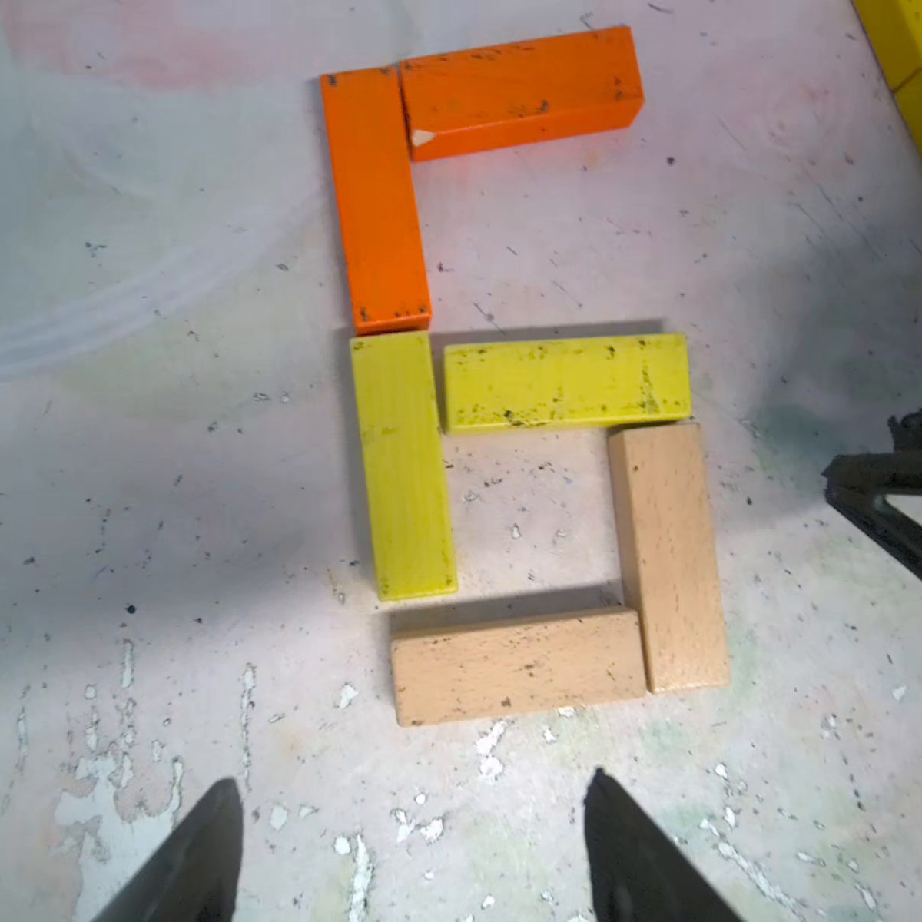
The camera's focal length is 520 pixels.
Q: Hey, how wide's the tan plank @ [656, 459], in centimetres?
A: 3.2
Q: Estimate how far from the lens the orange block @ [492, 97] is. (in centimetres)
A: 19.0
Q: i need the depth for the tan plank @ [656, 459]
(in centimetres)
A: 18.7
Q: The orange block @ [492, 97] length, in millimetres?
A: 88
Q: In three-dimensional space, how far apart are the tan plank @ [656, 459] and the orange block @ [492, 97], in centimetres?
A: 13.8
